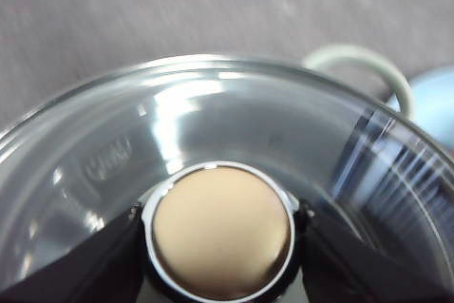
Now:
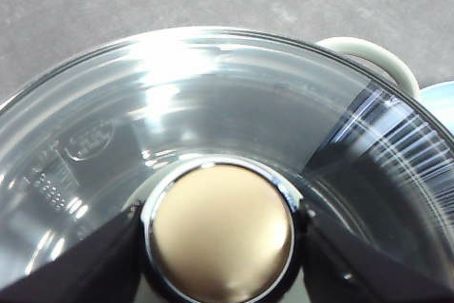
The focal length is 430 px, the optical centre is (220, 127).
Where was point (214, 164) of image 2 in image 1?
moved
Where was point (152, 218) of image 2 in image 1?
moved
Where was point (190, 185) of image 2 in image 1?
moved
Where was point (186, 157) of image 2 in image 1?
hidden
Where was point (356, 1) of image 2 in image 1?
out of view
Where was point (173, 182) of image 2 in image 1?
moved
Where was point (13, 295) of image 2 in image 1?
on the gripper
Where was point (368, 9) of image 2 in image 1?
out of view
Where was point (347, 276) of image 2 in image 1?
on the gripper
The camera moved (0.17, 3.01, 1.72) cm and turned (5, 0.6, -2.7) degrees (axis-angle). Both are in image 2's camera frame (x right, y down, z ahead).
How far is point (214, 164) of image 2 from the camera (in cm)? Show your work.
In image 1: it moved, so can't triangulate
Depth by eye ~ 11.9 cm
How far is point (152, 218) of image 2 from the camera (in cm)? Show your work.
In image 1: it moved, so can't triangulate
Depth by eye ~ 11.7 cm
